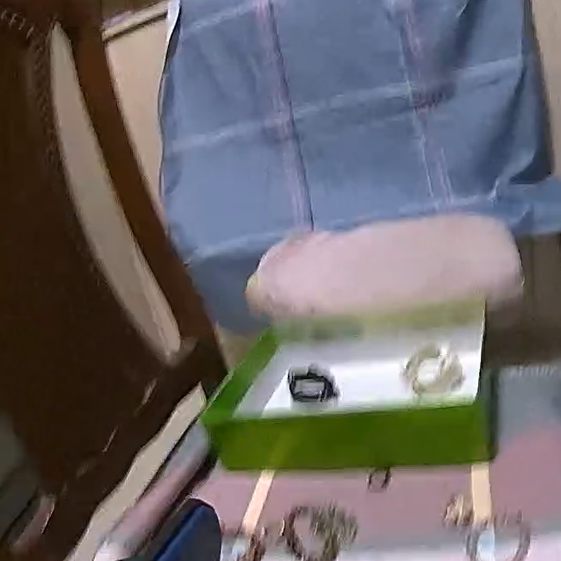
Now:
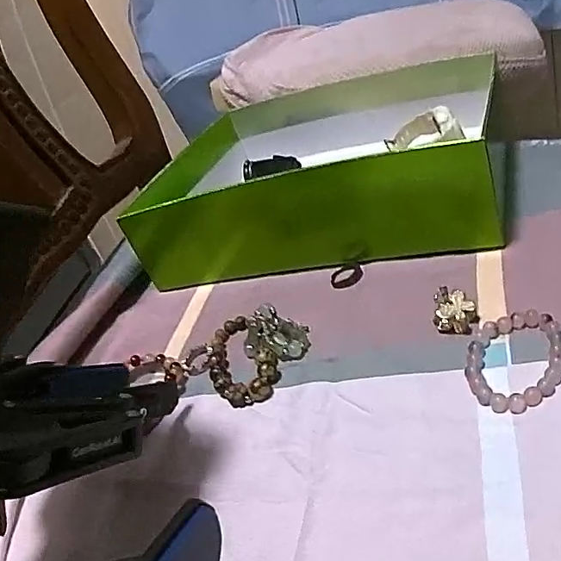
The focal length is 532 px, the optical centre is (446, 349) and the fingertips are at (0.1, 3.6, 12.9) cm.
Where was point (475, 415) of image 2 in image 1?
out of view
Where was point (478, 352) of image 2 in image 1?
[474, 537]
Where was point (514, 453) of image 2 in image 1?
out of view
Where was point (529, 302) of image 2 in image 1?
[507, 504]
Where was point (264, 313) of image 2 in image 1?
[323, 509]
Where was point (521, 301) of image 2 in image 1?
[502, 503]
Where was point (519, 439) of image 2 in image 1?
out of view
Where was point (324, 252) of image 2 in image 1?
[360, 458]
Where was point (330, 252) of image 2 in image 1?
[364, 458]
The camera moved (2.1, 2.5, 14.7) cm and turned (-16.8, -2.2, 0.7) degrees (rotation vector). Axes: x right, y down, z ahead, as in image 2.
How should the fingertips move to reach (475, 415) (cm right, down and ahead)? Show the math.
In image 1: out of view, so can't triangulate
Depth ~ 23.4 cm
Right of the camera = (x - centre x) * depth / focal length = (475 - 446) * 23.4 / 532 = 1.3 cm
Down from the camera = (y - centre y) * depth / focal length = (415 - 349) * 23.4 / 532 = 2.9 cm
From the fingertips = (right, down, depth) - fingertips = (1.3, 2.9, 23.4) - (0.1, 3.6, 12.9) = (1.2, -0.7, 10.5) cm
Between the fingers? no
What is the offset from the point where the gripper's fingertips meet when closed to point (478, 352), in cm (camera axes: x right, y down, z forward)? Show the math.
In image 1: (474, 537)
Lens distortion: too large to triangulate
Depth ~ 25.7 cm
Right of the camera = (x - centre x) * depth / focal length = (478 - 446) * 25.7 / 532 = 1.5 cm
Down from the camera = (y - centre y) * depth / focal length = (352 - 349) * 25.7 / 532 = 0.1 cm
From the fingertips = (right, down, depth) - fingertips = (1.5, 0.1, 25.7) - (0.1, 3.6, 12.9) = (1.4, -3.5, 12.8) cm
Between the fingers? no
